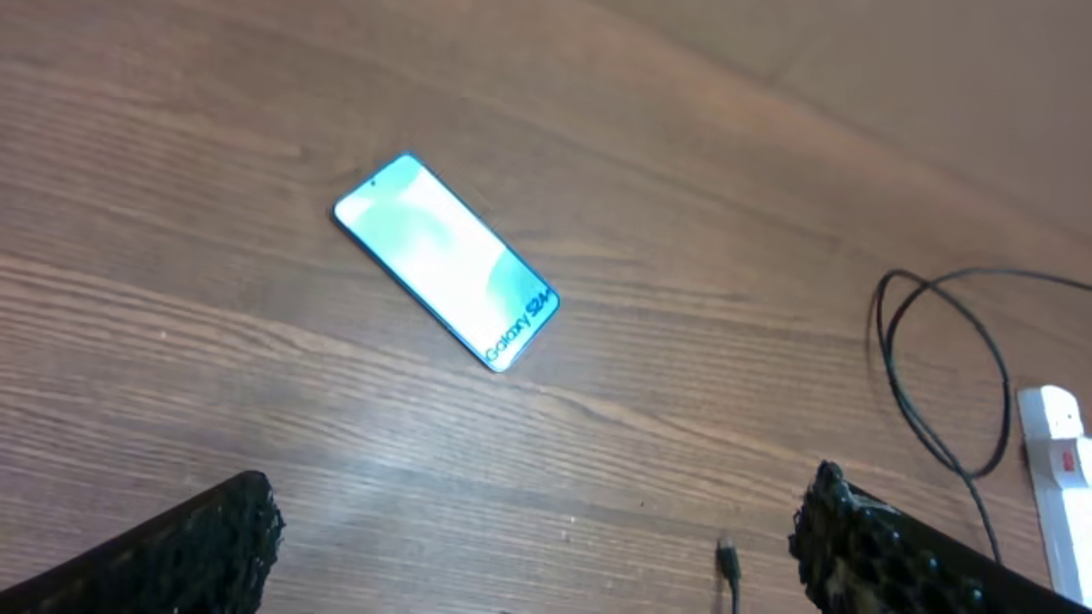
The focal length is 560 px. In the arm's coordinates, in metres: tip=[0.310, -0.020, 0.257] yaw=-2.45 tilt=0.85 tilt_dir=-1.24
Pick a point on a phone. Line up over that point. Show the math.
Phone: at (415, 227)
Where the gripper would land: (374, 494)
Gap right in the picture ≈ 0.007 m
Gap up in the picture ≈ 0.173 m
Picture right, in the arm's axes = (cos(yaw), sin(yaw)) = (cos(-2.45), sin(-2.45)) = (-0.770, -0.638)
Picture up, in the arm's axes = (-sin(yaw), cos(yaw)) = (0.638, -0.770)
Move = gap right × picture right + gap up × picture up = 0.007 × (-0.770, -0.638) + 0.173 × (0.638, -0.770) = (0.105, -0.138) m
Goal = tip + move = (0.310, -0.020) + (0.105, -0.138) = (0.415, -0.158) m
Length of the move = √(0.105² + (-0.138)²) = 0.173 m
Lined up already (within 0.02 m)? 0.173 ≥ 0.02, so no
